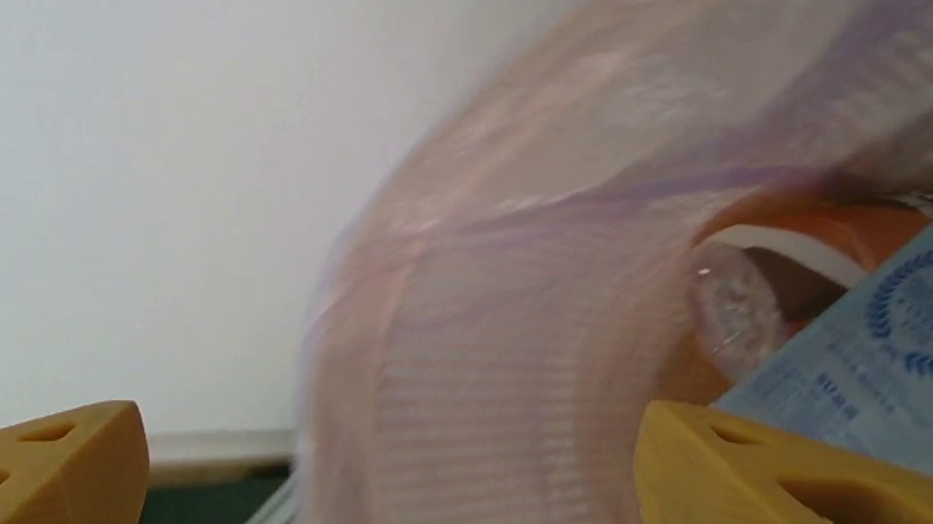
- Relative to the orange bottle @ <799, 236>, is steering to the right a move toward or away from it?
- toward
- Which of the blue label @ <847, 365> or the orange bottle @ <799, 236> has the larger y coordinate if y increases downward in the image?
- the blue label
- Reading the photo row by row from the top, which of the orange bottle @ <799, 236> or the blue label @ <847, 365> would you reach first?
- the orange bottle
